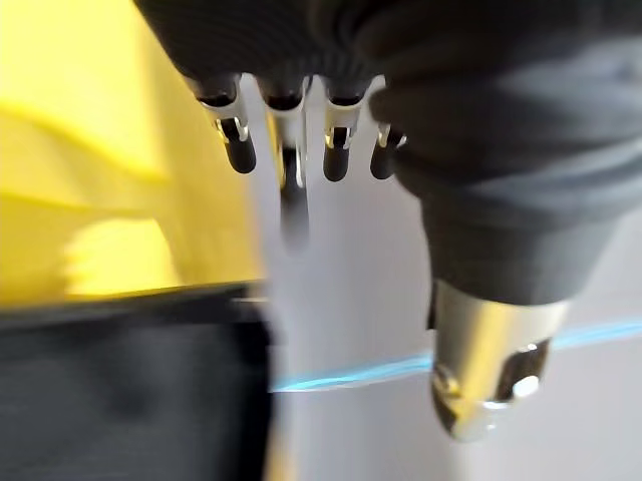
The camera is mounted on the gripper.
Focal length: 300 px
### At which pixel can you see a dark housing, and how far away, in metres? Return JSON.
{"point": [131, 381], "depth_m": 0.098}

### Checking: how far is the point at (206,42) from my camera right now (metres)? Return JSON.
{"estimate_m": 0.077}

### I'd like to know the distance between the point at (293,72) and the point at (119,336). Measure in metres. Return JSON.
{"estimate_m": 0.099}

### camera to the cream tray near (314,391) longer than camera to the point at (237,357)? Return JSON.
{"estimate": null}

